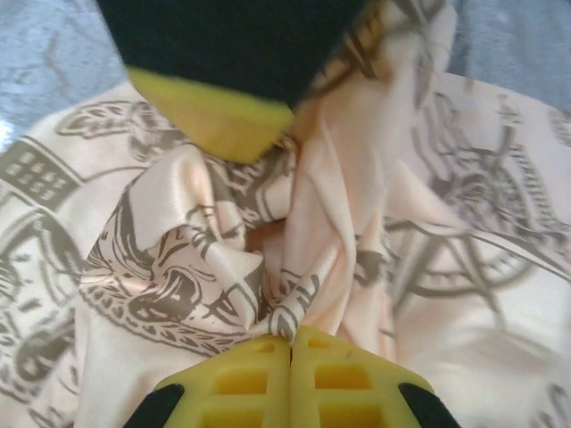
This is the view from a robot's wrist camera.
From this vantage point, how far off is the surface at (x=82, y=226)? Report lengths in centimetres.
The surface at (x=82, y=226) sits about 12.5 cm away.

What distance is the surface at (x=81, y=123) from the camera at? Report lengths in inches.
5.0 in or so.

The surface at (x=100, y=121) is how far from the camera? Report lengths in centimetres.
About 12.9 cm.

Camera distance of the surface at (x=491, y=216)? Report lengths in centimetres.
The camera is 21.0 cm from the surface at (x=491, y=216).

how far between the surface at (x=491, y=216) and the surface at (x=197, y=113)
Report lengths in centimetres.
Looks like 19.8 cm.

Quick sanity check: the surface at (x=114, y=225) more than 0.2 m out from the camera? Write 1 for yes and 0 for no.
0

